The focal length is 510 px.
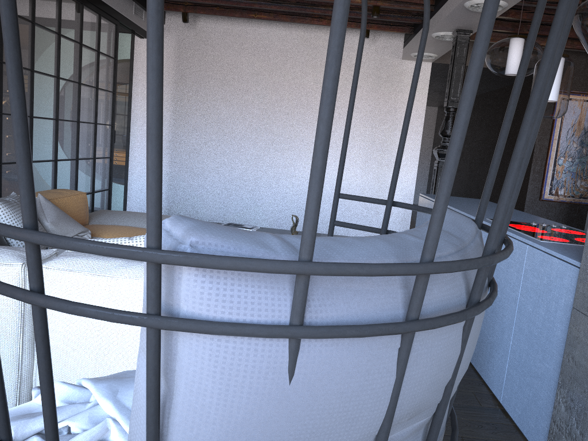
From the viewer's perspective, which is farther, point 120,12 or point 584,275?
point 120,12

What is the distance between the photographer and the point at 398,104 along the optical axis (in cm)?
679

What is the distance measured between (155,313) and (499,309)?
8.41 ft

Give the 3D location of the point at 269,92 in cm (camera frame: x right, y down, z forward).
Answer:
(-33, -176, 682)

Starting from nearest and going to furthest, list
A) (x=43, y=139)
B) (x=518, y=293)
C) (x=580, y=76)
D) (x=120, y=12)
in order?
(x=518, y=293) → (x=43, y=139) → (x=120, y=12) → (x=580, y=76)

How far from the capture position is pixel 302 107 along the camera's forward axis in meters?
6.83

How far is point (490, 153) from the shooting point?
8463 millimetres

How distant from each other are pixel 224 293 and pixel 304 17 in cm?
615

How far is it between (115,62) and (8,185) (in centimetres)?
239

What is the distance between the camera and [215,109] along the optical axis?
688 centimetres

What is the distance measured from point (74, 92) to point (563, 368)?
4.73m

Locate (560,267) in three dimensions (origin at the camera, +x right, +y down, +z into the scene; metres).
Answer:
(1.09, 0.18, 2.09)

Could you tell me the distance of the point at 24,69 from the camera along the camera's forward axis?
407 cm

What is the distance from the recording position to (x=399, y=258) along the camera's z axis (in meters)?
0.53

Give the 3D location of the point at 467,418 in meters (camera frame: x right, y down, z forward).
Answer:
(0.81, 0.91, 2.37)

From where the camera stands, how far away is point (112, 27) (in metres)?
5.68

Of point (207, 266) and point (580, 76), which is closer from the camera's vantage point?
point (207, 266)

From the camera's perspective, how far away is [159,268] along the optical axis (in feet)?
1.35

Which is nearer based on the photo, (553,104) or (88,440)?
(88,440)

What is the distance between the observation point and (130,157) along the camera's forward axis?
7.02 meters

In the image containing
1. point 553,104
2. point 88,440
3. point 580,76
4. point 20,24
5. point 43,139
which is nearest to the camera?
point 88,440

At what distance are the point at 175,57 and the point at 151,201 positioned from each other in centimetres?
693

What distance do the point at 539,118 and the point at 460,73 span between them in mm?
4609
